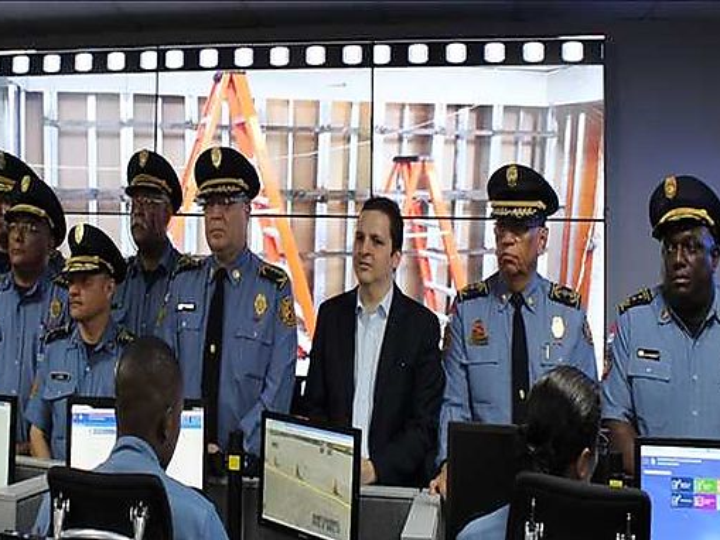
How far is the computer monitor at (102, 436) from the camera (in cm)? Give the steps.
Edges: (68, 439), (204, 445)
True size ≈ 31.4 cm
Apparent size = sqrt((204 - 68)^2 + (445 - 439)^2) = 136 px
Focal length ≈ 1060 px
Depth = focal length * true size / apparent size = 1060 * 31.4 / 136 = 244.7 cm
